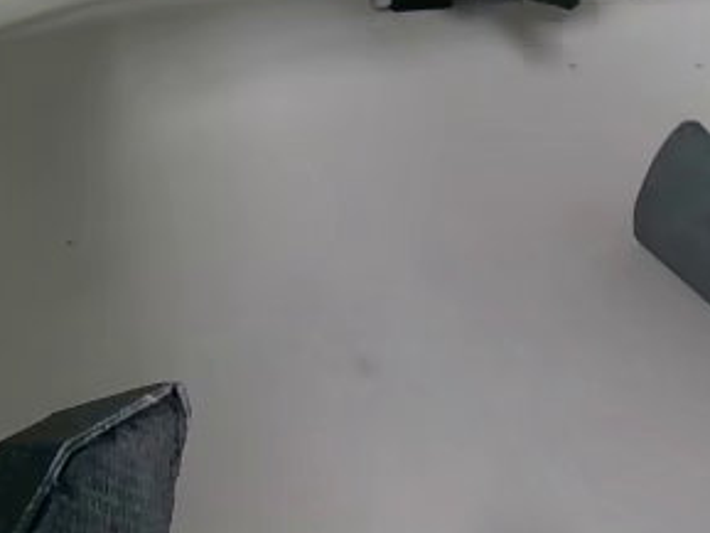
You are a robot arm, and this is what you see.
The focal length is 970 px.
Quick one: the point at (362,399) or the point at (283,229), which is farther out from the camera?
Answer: the point at (283,229)
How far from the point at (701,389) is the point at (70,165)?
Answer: 186 mm
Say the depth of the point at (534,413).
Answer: 213 mm
